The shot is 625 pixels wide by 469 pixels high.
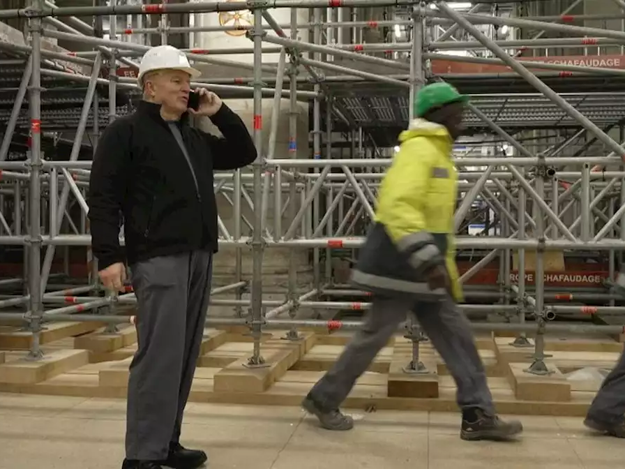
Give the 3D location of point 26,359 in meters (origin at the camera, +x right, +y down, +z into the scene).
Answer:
(-2.30, 1.01, 5.41)

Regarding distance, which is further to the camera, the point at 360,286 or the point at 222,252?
the point at 222,252

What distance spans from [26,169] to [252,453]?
10.9 ft

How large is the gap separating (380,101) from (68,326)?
4881mm

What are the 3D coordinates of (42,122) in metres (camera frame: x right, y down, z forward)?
(-4.42, -1.84, 10.99)

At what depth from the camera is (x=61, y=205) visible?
5.43 m

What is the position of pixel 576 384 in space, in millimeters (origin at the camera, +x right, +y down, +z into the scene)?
(1995, 1137, 4760)

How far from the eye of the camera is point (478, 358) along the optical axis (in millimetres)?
3722

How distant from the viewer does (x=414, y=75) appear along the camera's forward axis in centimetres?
475

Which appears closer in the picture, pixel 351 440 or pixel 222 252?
pixel 351 440

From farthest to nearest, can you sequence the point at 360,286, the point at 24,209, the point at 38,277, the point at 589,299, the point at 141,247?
the point at 24,209
the point at 589,299
the point at 38,277
the point at 360,286
the point at 141,247

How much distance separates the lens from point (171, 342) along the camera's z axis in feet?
9.98

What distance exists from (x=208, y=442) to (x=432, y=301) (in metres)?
1.58

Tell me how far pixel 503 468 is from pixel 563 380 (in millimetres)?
1361

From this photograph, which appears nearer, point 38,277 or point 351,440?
point 351,440

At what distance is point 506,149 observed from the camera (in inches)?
617

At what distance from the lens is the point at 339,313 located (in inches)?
339

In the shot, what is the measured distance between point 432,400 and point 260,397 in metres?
1.22

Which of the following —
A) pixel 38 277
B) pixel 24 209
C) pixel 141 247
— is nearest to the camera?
pixel 141 247

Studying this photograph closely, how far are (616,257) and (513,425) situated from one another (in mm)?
5817

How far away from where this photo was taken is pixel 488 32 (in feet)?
44.8

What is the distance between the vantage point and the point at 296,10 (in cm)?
871

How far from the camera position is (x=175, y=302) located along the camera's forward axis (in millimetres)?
3057
